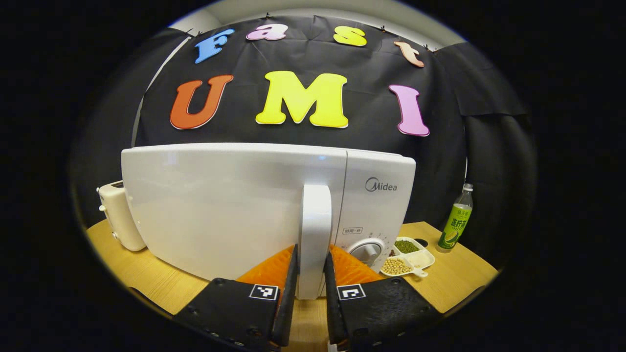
What is the true 3D distance from point (287,272) to the white microwave near (234,205) (inches)? I get 3.1 inches.
depth of point (308,241)
[inches] I'd say 4.1 inches.
From where the camera sits, does the white microwave near (234,205) lie nearer than point (223,116)? Reply YES or NO. YES.
Depth comparison between point (407,76) and point (287,272): which is farther? point (407,76)
What's the depth to point (309,194) (inches)? About 4.5 inches from the camera.
How far away does point (196,118) sit from the point where this was shot (inches)? It's about 18.0 inches away.
Find out if point (250,216) is farther than 3 inches from the camera
Reply YES or NO. YES.
